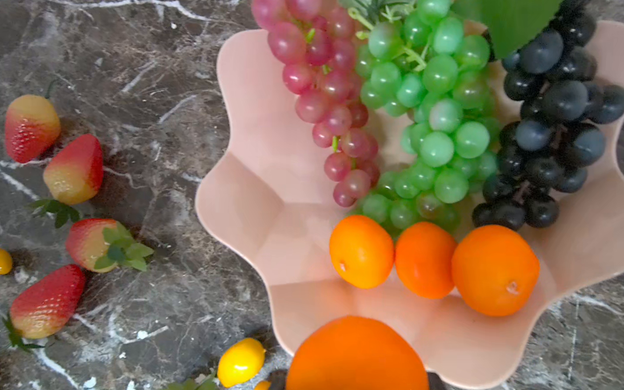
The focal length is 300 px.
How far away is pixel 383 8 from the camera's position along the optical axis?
7.58 inches

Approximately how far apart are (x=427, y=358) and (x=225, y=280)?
0.168 m

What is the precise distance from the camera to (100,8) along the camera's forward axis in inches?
13.98

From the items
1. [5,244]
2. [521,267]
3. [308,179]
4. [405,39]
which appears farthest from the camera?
[5,244]

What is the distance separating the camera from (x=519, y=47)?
0.133 m

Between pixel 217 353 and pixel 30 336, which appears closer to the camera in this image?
pixel 217 353

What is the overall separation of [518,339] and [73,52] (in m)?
0.451

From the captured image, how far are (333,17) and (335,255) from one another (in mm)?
132

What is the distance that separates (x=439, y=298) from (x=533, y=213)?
0.225 feet

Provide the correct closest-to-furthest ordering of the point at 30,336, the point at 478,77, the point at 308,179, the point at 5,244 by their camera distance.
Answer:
the point at 478,77 < the point at 308,179 < the point at 30,336 < the point at 5,244

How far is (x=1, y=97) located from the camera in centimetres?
36.8

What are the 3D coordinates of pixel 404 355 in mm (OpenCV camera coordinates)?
(26, 41, 77)

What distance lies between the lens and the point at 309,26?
17.3 centimetres

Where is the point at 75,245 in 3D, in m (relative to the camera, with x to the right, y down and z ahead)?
(-0.181, 0.039, 0.262)

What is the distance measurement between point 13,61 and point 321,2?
1.223 feet

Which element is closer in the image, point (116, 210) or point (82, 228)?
point (82, 228)

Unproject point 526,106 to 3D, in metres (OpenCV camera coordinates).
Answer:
(0.119, -0.046, 0.154)

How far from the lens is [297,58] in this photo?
0.169 meters

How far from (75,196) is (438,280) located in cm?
29.8

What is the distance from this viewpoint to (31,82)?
1.182ft

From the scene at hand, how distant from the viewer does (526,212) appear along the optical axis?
0.496 feet

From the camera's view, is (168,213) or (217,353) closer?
(217,353)

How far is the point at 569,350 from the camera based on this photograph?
0.550 ft
